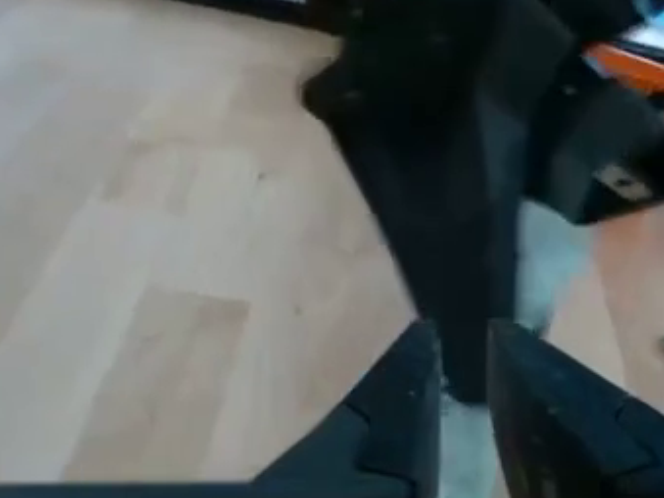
> Along the viewing direction, how far away is point column 343, row 116?
151 mm
> Tell me how far it is between point column 126, row 240 and point column 435, row 202.
223 mm
> I want to know how far point column 516, row 355 is from the camera.
88 mm
> Could you check if point column 126, row 240 is closer to the camera than 200 mm? (Y/N)
N
> Need the camera-distance difference: point column 49, row 332 minus point column 435, row 202.
145 mm
> If I'm looking through this camera, how far away is point column 12, row 375?
264 mm
> Calculate the distance from point column 49, row 332 to point column 516, row 355.
240 mm
